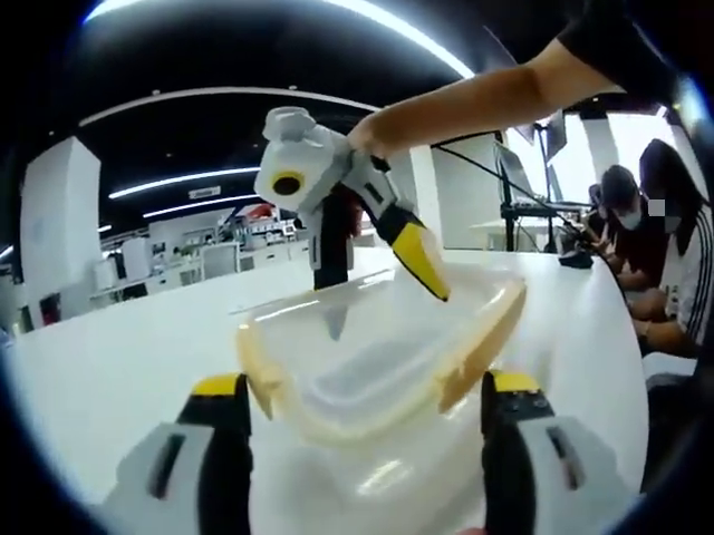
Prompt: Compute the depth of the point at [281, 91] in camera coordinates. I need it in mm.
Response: 2117 mm

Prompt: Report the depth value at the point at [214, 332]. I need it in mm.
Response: 313 mm

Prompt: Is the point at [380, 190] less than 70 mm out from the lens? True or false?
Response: false

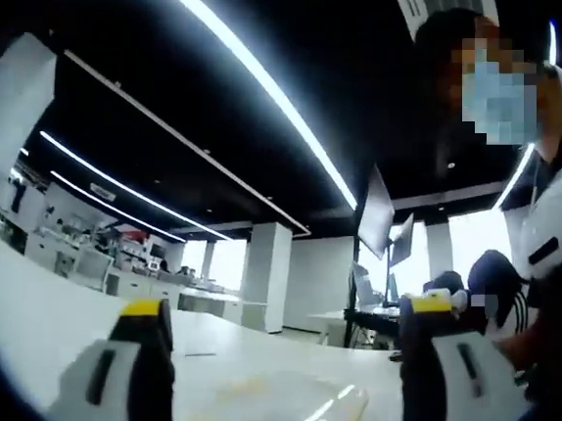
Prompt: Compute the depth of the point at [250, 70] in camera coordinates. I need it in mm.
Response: 1435 mm

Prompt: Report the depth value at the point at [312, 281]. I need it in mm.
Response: 4883 mm

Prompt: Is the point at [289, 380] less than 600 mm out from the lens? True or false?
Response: true

